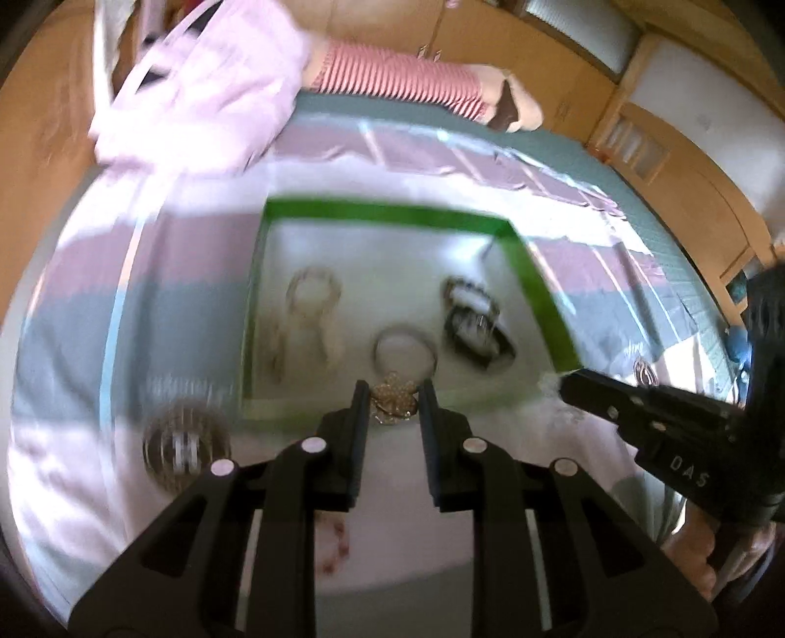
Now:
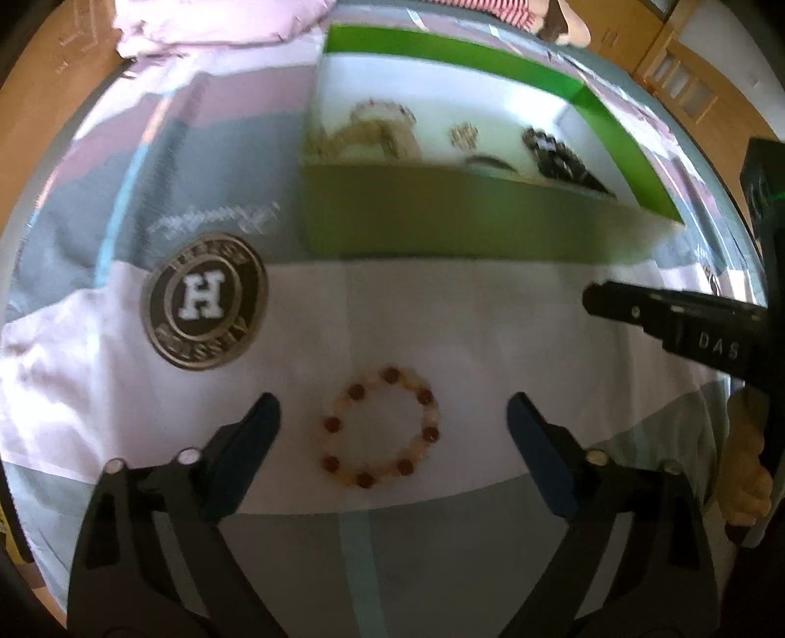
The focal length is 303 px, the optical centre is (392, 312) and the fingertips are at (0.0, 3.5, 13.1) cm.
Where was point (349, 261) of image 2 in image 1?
[287, 436]
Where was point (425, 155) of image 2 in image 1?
[346, 331]
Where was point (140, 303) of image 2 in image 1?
[140, 451]
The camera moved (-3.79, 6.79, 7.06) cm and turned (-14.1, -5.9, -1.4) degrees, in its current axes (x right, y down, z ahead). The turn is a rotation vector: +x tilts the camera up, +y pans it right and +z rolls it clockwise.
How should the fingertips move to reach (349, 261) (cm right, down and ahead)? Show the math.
In image 1: (287, 436)
Lens distortion: too large to triangulate
Estimated depth: about 16.6 cm
Right of the camera = (x - centre x) * depth / focal length = (349 - 392) * 16.6 / 303 = -2.4 cm
Down from the camera = (y - centre y) * depth / focal length = (261 - 312) * 16.6 / 303 = -2.8 cm
From the fingertips = (right, down, depth) - fingertips = (-2.4, -2.8, 16.6) - (0.0, 3.5, 13.1) = (-2.4, -6.3, 3.5) cm
Between the fingers? no
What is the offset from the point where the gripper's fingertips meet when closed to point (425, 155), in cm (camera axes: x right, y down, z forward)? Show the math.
In image 1: (346, 331)
Lens distortion: too large to triangulate
Estimated depth: about 20.7 cm
Right of the camera: about 2.5 cm
Down from the camera: about -11.9 cm
From the fingertips = (right, down, depth) - fingertips = (2.5, -11.9, 20.7) - (0.0, 3.5, 13.1) = (2.5, -15.4, 7.6) cm
Between the fingers? no
